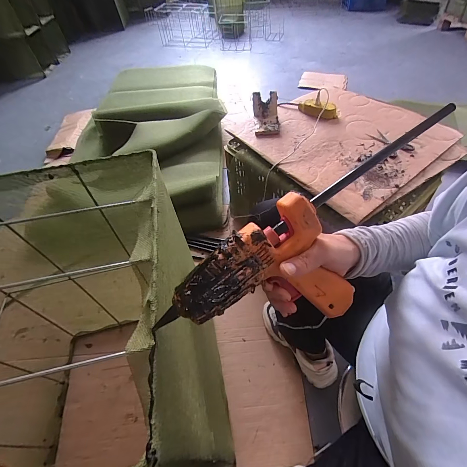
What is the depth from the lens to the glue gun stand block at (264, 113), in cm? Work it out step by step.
Edges: (258, 91), (262, 135)
True size across the line of sight ≈ 14.7 cm
Size in the image = sqrt((262 - 258)^2 + (135 - 91)^2) = 44 px
Focal length ≈ 270 px
Distance from the camera = focal length * true size / size in the image = 270 * 14.7 / 44 = 90.2 cm
